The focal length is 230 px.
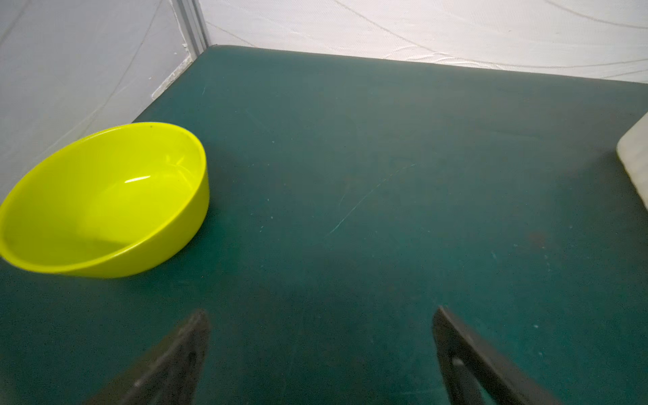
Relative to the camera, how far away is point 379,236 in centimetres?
18.1

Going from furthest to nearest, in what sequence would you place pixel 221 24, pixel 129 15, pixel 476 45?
pixel 221 24
pixel 476 45
pixel 129 15

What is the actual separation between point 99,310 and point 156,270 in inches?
1.37

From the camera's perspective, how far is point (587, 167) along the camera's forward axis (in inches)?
9.10

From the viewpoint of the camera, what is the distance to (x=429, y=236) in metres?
0.18

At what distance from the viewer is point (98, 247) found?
0.532 feet

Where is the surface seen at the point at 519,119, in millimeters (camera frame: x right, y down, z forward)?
(246, -88, 281)

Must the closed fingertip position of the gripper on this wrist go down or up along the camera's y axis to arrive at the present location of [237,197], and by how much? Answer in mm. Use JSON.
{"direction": "up", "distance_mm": 49}

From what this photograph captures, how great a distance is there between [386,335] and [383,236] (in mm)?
66

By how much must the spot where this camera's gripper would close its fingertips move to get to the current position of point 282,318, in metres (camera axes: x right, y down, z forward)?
(-0.024, 0.023, 0.049)

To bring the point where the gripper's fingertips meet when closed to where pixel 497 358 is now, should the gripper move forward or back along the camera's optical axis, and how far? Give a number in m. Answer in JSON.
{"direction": "back", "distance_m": 0.028}

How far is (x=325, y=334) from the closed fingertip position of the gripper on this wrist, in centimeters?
5.3

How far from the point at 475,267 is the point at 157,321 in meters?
0.22

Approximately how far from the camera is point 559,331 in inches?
5.57

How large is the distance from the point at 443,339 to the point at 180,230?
0.496 ft

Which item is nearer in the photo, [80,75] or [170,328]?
[170,328]

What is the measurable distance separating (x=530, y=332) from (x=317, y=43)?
0.42m

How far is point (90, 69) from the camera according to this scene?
267 mm

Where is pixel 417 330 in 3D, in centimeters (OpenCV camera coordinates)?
(6.0, 7.9, 14.1)

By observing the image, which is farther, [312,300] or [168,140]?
[168,140]

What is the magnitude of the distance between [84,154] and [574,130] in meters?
0.49

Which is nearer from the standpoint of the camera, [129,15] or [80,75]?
[80,75]

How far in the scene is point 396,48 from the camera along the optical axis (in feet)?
1.21

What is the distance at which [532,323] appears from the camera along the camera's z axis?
14.4cm

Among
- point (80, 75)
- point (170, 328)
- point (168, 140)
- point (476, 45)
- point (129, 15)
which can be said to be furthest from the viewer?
point (476, 45)

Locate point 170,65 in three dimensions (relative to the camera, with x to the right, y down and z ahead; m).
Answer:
(-0.247, -0.200, 0.373)

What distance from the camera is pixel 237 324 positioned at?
142 millimetres
